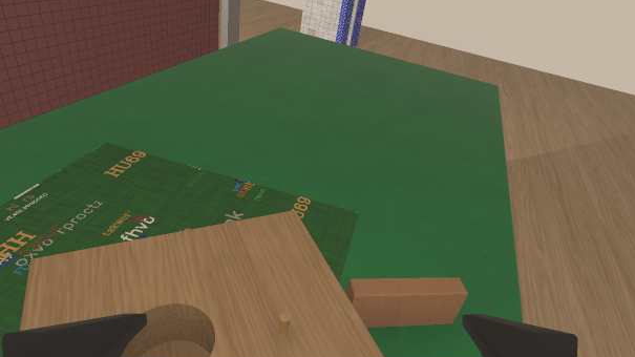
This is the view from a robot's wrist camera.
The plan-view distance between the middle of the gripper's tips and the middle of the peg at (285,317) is 2.2 centimeters.
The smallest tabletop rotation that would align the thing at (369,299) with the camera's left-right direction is 7 deg.
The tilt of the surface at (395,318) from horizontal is 90 deg.
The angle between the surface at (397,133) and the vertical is 90 deg.
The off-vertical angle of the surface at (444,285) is 90 deg.
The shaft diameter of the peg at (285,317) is 0.5 centimeters.
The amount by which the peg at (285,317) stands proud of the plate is 1.0 centimeters.
